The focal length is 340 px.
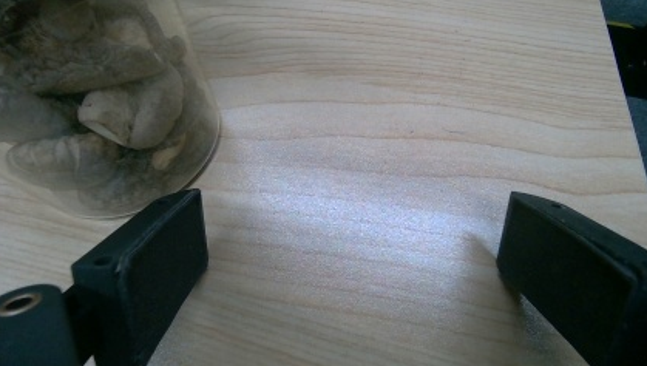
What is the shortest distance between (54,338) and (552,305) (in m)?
0.090

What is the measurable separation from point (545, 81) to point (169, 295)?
0.498 ft

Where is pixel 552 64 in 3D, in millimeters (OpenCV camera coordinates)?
(95, -49, 138)

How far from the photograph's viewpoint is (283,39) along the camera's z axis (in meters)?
0.145

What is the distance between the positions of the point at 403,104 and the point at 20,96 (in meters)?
0.112

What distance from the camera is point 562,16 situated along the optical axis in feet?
0.500

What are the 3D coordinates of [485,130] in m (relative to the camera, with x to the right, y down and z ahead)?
(0.059, -0.019, 0.123)

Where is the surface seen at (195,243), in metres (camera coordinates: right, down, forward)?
(-0.030, 0.014, 0.078)

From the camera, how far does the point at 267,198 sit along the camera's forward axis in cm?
11.0

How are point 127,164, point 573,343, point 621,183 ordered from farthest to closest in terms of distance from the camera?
point 621,183, point 127,164, point 573,343

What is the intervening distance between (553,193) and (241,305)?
0.345 ft

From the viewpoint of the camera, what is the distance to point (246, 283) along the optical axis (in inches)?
3.82

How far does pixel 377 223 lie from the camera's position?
10.6 centimetres

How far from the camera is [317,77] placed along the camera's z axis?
13.4 cm

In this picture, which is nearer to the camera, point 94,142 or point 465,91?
point 94,142

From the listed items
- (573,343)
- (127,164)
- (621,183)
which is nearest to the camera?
(573,343)

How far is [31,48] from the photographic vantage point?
0.067 meters

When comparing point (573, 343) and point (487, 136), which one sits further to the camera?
point (487, 136)

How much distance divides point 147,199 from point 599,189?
0.481ft

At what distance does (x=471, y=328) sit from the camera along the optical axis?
0.301 feet

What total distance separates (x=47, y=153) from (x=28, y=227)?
1.72 inches

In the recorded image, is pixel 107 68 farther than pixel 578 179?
No

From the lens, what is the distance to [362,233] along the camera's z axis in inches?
4.10
